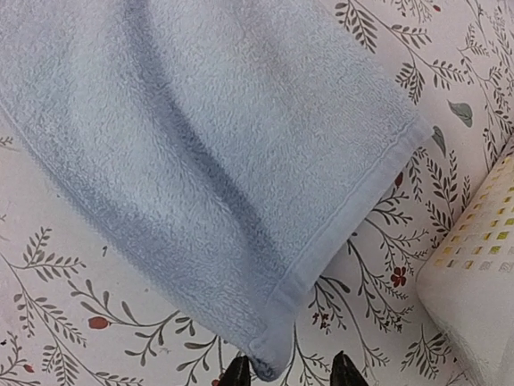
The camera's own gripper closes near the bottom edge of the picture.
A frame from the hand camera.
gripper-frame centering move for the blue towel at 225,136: Left 2.9 cm, then up 6.1 cm.
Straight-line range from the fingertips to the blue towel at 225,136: 10.1 cm.
